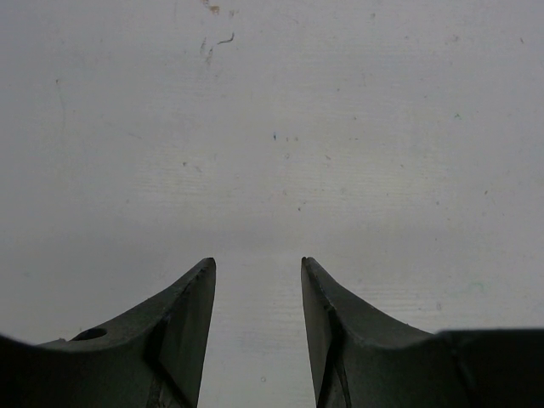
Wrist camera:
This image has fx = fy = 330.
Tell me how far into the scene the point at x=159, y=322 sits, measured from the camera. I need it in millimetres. ~78 mm
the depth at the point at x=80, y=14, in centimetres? ~27.1 cm
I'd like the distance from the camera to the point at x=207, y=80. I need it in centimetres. ~27.4 cm
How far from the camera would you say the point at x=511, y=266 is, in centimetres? ~28.3 cm
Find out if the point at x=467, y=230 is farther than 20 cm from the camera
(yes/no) yes
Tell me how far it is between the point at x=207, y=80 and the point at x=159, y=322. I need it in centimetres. ~23.9 cm
